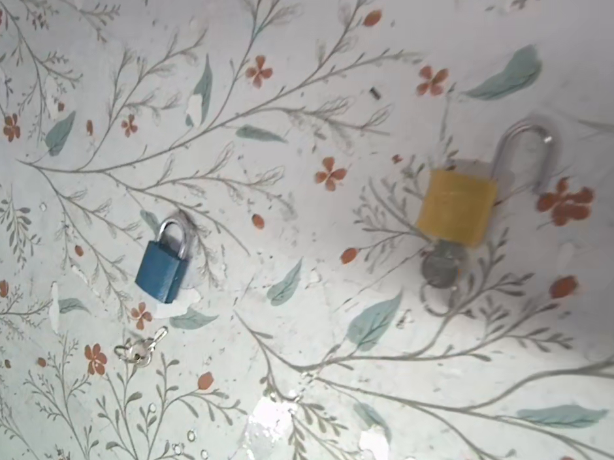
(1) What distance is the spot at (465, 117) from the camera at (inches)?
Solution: 7.3 in
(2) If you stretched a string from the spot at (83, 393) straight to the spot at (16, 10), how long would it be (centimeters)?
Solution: 24.8 cm
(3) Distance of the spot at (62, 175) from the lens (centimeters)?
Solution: 27.7 cm
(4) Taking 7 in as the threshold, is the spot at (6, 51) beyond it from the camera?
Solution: yep
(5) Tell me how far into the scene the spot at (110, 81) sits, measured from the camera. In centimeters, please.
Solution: 26.4 cm
